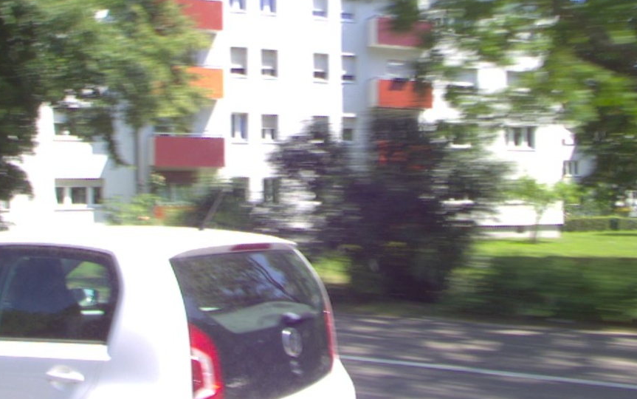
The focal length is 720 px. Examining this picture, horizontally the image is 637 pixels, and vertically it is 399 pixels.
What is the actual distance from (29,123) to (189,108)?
11.1 ft

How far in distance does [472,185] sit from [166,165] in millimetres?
19658

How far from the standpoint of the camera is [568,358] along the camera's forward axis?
7048mm

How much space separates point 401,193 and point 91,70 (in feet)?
27.8

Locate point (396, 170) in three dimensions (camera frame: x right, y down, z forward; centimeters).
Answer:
(124, -45, 1178)

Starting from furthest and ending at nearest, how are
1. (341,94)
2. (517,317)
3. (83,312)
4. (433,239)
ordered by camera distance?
(341,94) > (433,239) > (517,317) > (83,312)

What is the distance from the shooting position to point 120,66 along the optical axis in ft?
51.2

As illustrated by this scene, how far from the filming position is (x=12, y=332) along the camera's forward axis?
3372 millimetres

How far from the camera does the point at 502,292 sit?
9.24 m

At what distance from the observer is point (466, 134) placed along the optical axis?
13.1 meters

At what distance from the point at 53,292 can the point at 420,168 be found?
343 inches

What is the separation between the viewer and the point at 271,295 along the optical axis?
2.70 meters

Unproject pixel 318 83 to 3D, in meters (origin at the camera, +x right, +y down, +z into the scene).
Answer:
(-0.05, -4.94, 32.44)

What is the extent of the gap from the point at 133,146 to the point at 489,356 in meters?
24.3

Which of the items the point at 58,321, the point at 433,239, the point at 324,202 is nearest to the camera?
the point at 58,321

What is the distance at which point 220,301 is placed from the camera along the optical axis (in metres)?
2.70

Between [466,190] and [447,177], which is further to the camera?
[447,177]

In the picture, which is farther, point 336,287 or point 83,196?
point 83,196

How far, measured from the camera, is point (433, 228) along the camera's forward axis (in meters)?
11.3

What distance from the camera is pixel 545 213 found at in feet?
109

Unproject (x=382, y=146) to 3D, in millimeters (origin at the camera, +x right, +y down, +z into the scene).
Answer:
(1042, -829, 12086)

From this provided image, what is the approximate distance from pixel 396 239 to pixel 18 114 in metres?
7.86

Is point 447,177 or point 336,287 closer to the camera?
point 336,287
